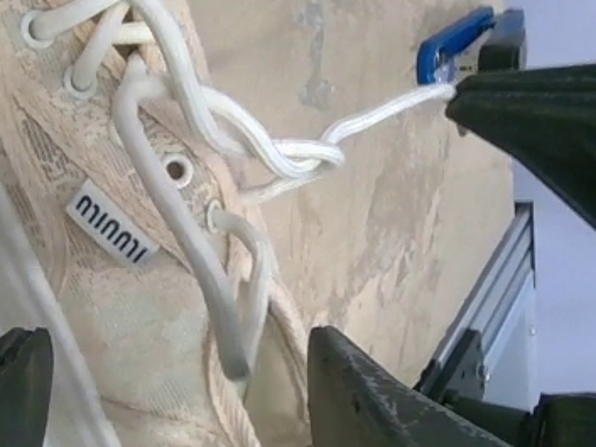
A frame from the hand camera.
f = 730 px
[request] Of the point at (522, 177) and the point at (296, 262), which is a longer way from the camera? Answer in a sentence.
[reply] It's the point at (522, 177).
[request] Of the point at (171, 169) and the point at (581, 22), which is a longer way from the camera? Answer in a sentence.
[reply] It's the point at (581, 22).
[request] Of the point at (27, 21) and the point at (551, 174), which is a longer way from the camera? Answer in a sentence.
[reply] It's the point at (551, 174).
[request] How far from the camera would you say the point at (235, 198) is? Tell me briefly.
[reply] About 193 mm.
[request] Estimate how far the point at (171, 169) lies from the point at (296, 262) in the physical scene. Tell me briefly.
[reply] Somewhere around 198 mm.
[request] Distance of the point at (522, 177) relative to the point at (581, 22)? Tell me briefly.
[reply] Best guess: 163 mm.
